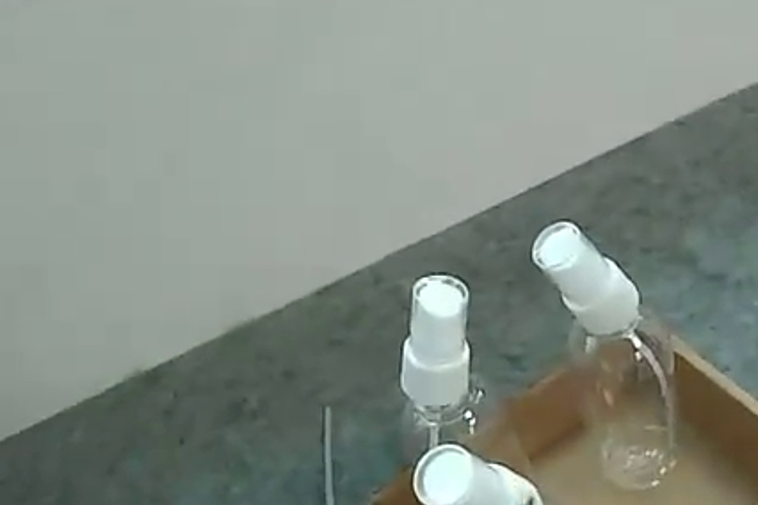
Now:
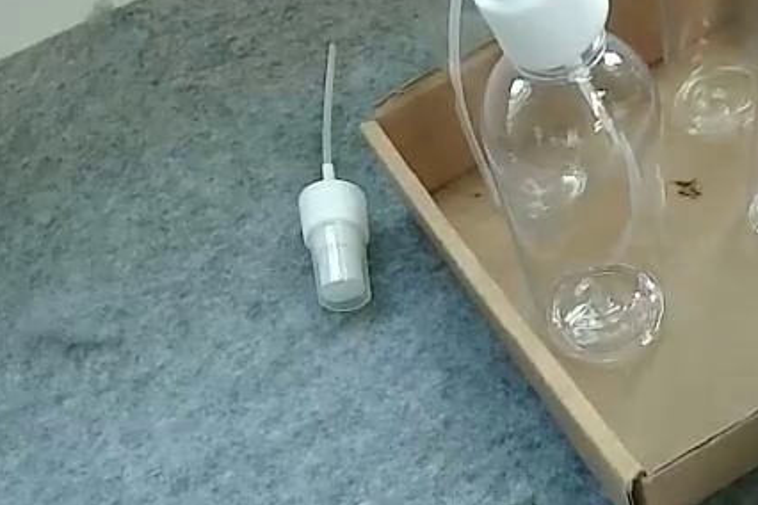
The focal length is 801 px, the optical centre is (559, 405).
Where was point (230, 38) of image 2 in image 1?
[242, 399]
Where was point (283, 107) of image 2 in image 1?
[291, 461]
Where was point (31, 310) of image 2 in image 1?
out of view
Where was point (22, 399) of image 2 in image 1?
out of view
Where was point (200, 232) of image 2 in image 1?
out of view
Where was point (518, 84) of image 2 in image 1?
out of view
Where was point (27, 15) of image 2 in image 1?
[69, 383]
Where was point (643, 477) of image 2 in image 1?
out of view
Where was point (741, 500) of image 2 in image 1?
out of view
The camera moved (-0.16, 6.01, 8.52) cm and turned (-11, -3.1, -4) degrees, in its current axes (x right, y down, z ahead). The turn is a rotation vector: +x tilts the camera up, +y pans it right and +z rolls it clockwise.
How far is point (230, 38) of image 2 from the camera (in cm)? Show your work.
Same point in image 1: (242, 399)
Lens distortion: small
Corrected for the turn = (242, 399) rotated by (11, 3.1, 4) degrees = (291, 224)
Disparity in y = 224 - 38 = 186 px
Pixels from centre = 224 - 405 = -181 px
Depth = (focal length · move down - pixels from centre · move ahead) / disparity = (801 · 6.01 - (-181) · 8.52) / 186 = (4814.01 - (-1542.12)) / 186 = 6356.13 / 186 = 34.2 cm
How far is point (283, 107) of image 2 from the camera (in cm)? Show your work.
Same point in image 1: (291, 461)
Lens distortion: small
Corrected for the turn = (291, 461) rotated by (11, 3.1, 4) degrees = (339, 290)
Disparity in y = 290 - 107 = 183 px
Pixels from centre = 290 - 405 = -115 px
Depth = (focal length · move down - pixels from centre · move ahead) / disparity = (801 · 6.01 - (-115) · 8.52) / 183 = (4814.01 - (-979.8)) / 183 = 5793.81 / 183 = 31.7 cm
